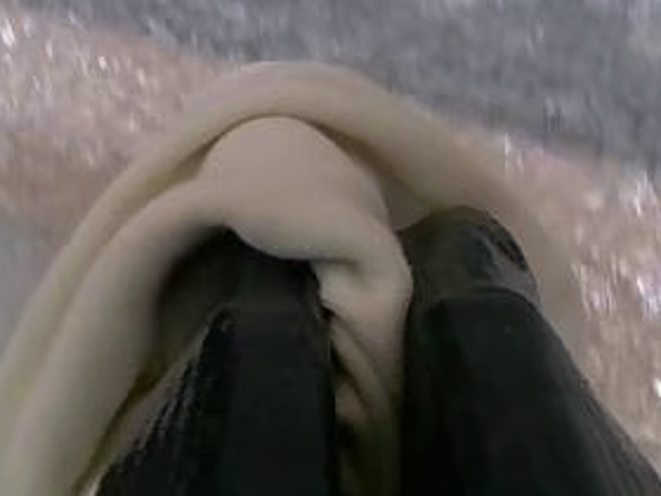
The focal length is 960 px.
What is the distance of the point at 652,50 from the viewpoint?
0.695 ft

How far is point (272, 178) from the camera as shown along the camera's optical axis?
0.080 metres

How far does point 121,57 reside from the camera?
22.7cm

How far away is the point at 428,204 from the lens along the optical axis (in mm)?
95

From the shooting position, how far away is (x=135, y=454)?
6.3 centimetres

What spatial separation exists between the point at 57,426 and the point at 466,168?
4.8cm

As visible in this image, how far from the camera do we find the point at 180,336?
0.080m

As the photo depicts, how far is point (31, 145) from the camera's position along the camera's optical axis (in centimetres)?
23.9

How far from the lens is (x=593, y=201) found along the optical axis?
0.199 metres

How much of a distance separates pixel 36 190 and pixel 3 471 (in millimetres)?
170

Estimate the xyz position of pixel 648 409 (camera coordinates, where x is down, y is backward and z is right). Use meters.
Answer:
(0.033, -0.203, 0.065)

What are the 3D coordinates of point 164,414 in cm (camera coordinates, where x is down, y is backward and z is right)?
(1.1, -6.4, -1.1)

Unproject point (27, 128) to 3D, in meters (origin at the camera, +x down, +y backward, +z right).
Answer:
(-0.031, -0.239, -0.078)

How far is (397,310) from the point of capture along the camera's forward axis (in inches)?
2.95
